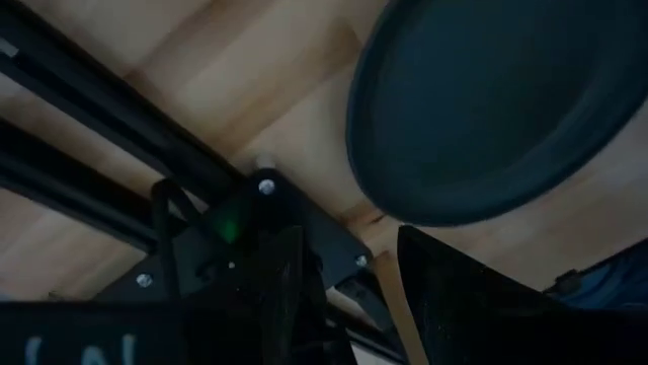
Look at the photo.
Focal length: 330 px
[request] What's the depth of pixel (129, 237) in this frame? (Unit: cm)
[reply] 18.7 cm
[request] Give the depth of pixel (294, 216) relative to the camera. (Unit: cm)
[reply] 20.8 cm
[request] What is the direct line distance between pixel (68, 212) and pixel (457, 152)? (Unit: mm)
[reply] 233 mm
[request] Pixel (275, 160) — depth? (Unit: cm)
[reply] 20.3 cm
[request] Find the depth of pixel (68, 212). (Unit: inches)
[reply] 6.6 in
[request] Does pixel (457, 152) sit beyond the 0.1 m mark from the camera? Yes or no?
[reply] yes
